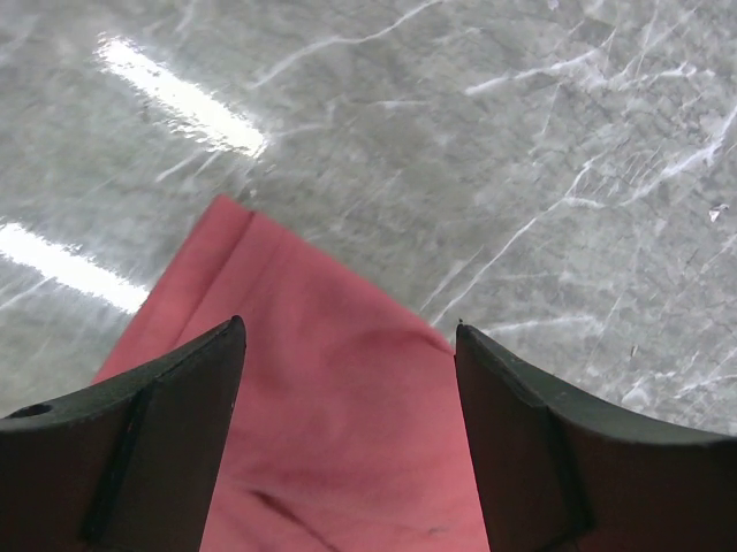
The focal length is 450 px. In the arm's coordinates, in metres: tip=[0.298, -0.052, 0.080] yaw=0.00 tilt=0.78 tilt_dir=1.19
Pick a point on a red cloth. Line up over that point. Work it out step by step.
Red cloth: at (347, 459)
Where the gripper would land: (304, 292)
Gap right in the image ≈ 0.022 m
Gap up in the image ≈ -0.093 m
Image right, in the arm's axes = (cos(yaw), sin(yaw)) = (cos(0.00), sin(0.00)) = (1.000, 0.000)
Image up, in the arm's axes = (-sin(yaw), cos(yaw)) = (0.000, 1.000)
Move = gap right × image right + gap up × image up = 0.022 × (1.000, 0.000) + (-0.093) × (0.000, 1.000) = (0.022, -0.093) m
New position = tip + move = (0.298, -0.052) + (0.022, -0.093) = (0.320, -0.145) m
Length of the move = √(0.022² + (-0.093)²) = 0.096 m
Lined up before moving (within 0.02 m)? 0.096 ≥ 0.02, so no
